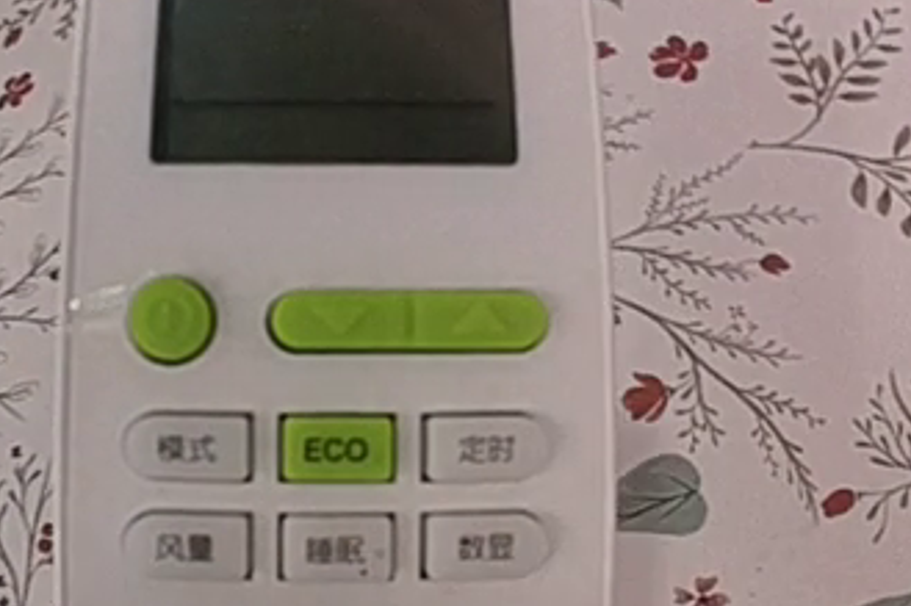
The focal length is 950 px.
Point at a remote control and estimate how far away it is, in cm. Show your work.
Position in the image: (322, 272)
Endpoints: (62, 372), (610, 372)
Span in pixels = 610 - 62 = 548 px
True span ≈ 5.2 cm
Depth = focal length × true span / span in pixels = 950 × 5.2 / 548 = 9.0 cm
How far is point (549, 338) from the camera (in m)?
0.087
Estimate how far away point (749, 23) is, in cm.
24.9
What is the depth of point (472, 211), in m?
0.089
